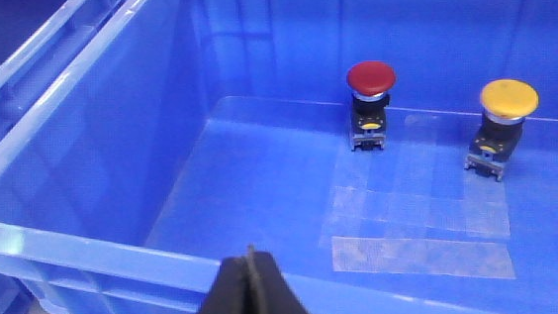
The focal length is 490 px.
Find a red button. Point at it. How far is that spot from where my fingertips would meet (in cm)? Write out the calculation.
Where the fingertips would meet: pixel (250, 292), depth ≈ 11.7 cm
Red button: pixel (371, 77), depth ≈ 40.3 cm
Ahead = object depth − fingertip depth = 40.3 − 11.7 = 28.6 cm
Right of the fingertips ≈ 10.7 cm
Down from the fingertips ≈ -9.9 cm
Straight-line distance = √(ahead² + right² + down²) = √(28.6² + 10.7² + (-9.9)²) = 32.1 cm
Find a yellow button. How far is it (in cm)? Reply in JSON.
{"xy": [510, 98], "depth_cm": 36.0}
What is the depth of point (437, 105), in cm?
46.4
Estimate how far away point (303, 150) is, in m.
0.462
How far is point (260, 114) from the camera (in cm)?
50.5
